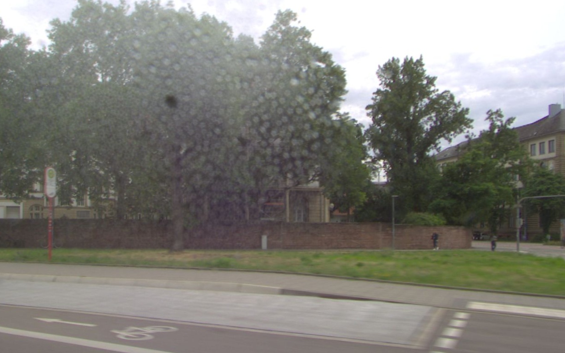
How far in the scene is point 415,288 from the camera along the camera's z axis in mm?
10931

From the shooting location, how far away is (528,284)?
12524mm

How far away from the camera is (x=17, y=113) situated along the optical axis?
32200 millimetres

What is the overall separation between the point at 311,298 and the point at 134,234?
2929 cm

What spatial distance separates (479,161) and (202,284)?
46524 millimetres

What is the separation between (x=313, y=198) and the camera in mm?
53291

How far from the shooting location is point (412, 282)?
37.7 ft

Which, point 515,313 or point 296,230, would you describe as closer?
point 515,313

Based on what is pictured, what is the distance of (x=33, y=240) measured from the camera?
3401cm

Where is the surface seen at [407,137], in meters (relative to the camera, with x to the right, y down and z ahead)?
(14.90, -4.34, 57.73)

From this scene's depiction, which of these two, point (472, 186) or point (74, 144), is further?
point (472, 186)

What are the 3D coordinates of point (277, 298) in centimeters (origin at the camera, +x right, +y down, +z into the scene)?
(-11, 240, 917)

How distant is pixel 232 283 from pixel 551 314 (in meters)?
5.94

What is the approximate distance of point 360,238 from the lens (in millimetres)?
40496

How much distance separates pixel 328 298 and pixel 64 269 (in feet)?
30.2

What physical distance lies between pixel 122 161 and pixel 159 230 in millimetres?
6430

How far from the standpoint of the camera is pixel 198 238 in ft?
120

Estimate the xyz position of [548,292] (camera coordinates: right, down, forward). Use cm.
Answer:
(598, 255, 1096)

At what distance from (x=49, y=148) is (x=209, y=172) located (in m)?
11.4

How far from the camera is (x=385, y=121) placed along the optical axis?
63.9 metres

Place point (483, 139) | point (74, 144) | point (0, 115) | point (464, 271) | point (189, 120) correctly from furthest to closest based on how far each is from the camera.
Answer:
1. point (483, 139)
2. point (74, 144)
3. point (0, 115)
4. point (189, 120)
5. point (464, 271)

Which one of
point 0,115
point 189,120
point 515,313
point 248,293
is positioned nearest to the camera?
point 515,313

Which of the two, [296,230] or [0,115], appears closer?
[0,115]
